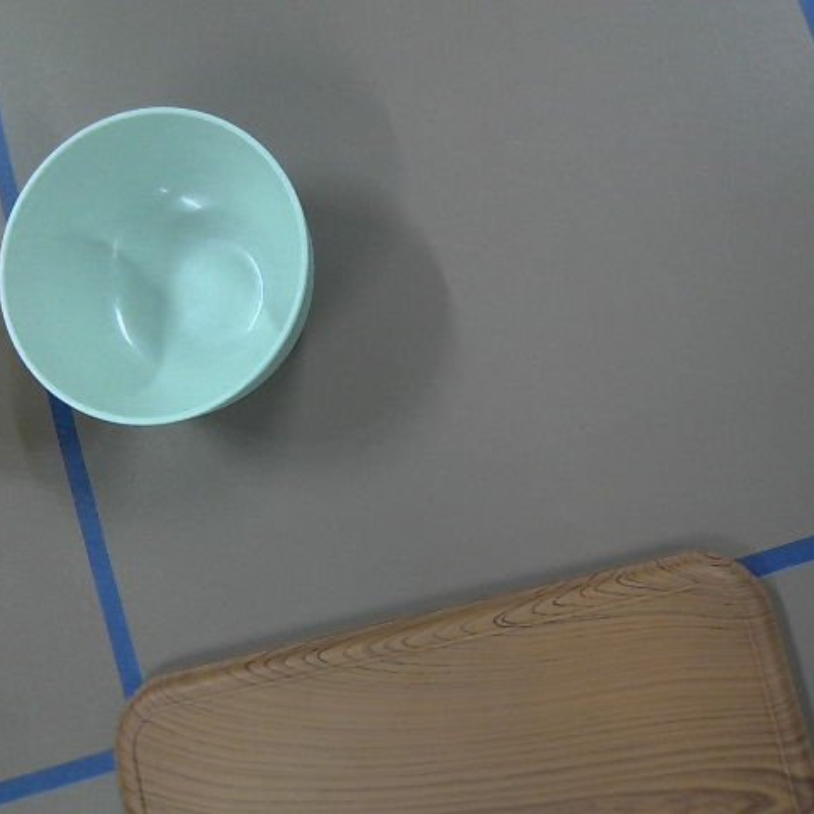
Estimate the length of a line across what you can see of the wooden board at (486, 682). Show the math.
Physical size: about 28.3 cm
Edges: (150, 682), (791, 682)
Size in pixels = 791 - 150 = 641 px
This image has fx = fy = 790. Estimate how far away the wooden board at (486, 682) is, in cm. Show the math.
Distance from the camera = focal length * physical size / size in pixels = 790 * 28.3 / 641 = 34.9 cm
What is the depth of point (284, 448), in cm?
37.3
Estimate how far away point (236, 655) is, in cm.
36.4
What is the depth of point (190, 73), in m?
0.397
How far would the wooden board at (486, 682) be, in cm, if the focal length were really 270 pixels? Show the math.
Distance from the camera = focal length * physical size / size in pixels = 270 * 28.3 / 641 = 11.9 cm
